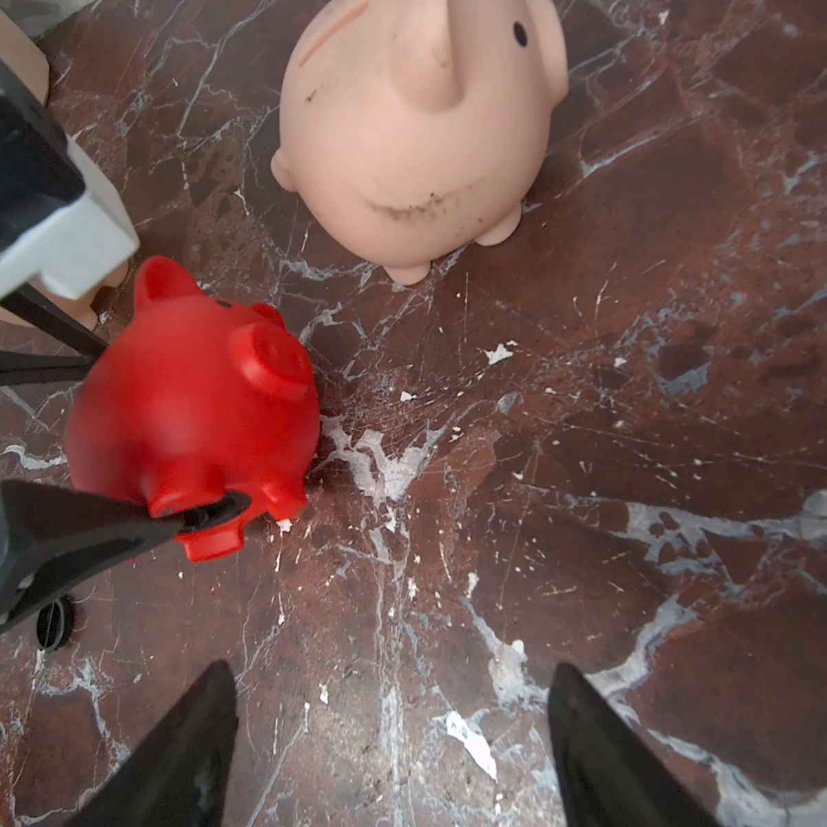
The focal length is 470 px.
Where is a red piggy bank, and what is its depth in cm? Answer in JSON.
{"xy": [192, 426], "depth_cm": 17.9}
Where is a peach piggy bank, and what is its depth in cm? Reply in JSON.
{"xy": [422, 87], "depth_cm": 15.1}
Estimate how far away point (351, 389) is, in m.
0.257
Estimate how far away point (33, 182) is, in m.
0.112
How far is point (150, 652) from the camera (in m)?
0.285
